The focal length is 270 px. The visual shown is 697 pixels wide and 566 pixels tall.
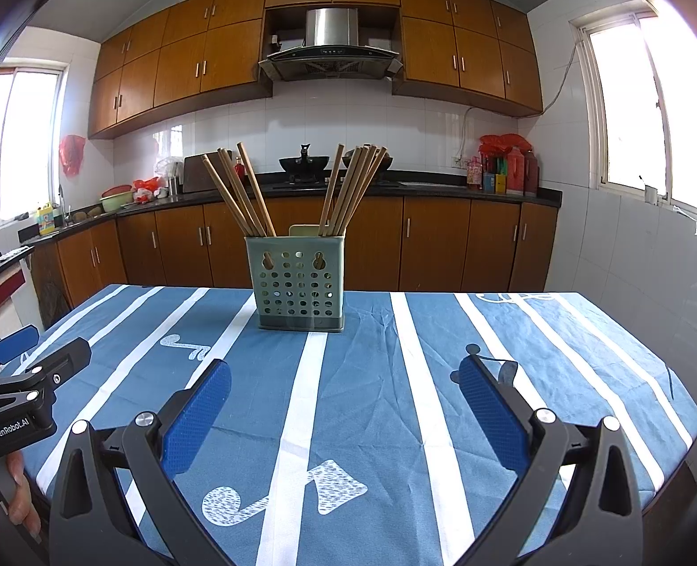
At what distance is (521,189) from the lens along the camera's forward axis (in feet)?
5.289

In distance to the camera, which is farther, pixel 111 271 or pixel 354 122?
pixel 354 122

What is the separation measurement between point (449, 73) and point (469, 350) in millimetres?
1823

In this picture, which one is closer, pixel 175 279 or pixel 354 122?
pixel 175 279

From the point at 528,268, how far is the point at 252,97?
7.736 ft

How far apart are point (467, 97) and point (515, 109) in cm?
43.9

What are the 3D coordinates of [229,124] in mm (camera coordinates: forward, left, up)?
(1721, 922, 1222)

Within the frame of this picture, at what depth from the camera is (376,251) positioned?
5.122 ft

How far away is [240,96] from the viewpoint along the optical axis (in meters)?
1.533

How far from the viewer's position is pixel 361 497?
0.171 metres

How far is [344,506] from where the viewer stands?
162 millimetres

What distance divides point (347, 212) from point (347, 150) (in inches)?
69.94

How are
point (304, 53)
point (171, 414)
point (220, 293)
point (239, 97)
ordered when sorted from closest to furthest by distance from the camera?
point (171, 414)
point (220, 293)
point (304, 53)
point (239, 97)

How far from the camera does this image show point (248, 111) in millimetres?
1694

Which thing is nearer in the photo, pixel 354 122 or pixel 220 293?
pixel 220 293

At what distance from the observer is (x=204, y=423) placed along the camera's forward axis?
0.268 ft

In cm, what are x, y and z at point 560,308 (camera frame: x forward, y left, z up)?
(46.1, -45.7, -5.5)

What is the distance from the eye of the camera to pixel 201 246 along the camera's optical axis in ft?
4.887

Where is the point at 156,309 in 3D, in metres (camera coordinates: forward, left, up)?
(0.441, 0.377, -0.053)

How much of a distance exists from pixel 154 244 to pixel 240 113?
1.163 meters

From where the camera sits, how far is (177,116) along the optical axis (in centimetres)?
164.1

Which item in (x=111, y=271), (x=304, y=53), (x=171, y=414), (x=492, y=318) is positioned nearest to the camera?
(x=171, y=414)

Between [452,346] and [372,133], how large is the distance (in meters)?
1.874
